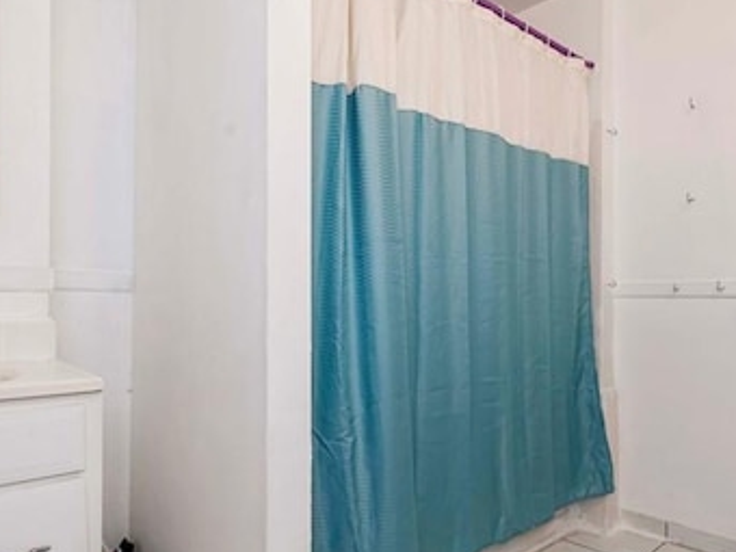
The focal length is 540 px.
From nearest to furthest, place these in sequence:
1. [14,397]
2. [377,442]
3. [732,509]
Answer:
[14,397], [377,442], [732,509]

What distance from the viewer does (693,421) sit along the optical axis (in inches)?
79.9

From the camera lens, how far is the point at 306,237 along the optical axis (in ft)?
3.88

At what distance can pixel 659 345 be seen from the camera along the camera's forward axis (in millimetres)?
2119

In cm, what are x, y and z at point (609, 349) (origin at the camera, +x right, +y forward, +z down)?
(98, 223, 30)

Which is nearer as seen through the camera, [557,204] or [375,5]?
[375,5]

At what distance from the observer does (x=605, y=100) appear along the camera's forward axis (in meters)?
2.22

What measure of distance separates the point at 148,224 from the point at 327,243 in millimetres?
602

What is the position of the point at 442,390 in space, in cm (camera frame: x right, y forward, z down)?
(22, 159, 33)

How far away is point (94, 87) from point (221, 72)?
60 cm

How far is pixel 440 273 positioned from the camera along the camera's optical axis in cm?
160

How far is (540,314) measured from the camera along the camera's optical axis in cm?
193

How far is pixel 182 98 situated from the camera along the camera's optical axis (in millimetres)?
1414

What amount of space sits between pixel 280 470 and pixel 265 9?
0.97m

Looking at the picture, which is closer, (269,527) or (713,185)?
(269,527)

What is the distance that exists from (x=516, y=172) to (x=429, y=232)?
50cm

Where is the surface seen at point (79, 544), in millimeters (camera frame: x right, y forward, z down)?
(-501, 935, 462)

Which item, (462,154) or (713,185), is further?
(713,185)

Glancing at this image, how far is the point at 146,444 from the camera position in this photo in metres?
1.57

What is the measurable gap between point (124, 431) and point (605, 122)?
2.13 meters

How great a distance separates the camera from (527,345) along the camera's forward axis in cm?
187

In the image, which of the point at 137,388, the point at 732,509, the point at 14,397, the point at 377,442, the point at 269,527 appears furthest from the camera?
the point at 732,509

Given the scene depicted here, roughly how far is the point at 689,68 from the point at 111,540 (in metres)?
2.58
